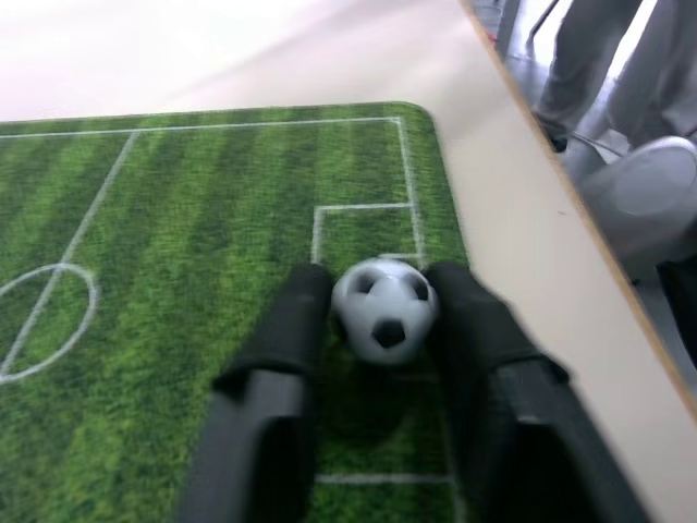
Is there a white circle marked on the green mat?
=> Yes, part of a white circle is visible on the left side of the mat.
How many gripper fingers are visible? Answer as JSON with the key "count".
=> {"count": 2}
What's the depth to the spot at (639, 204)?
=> 32.7 centimeters.
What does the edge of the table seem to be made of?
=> The table's edge seems to be made of wood or a wood-like material.
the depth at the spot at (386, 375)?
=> 9.4 centimeters.
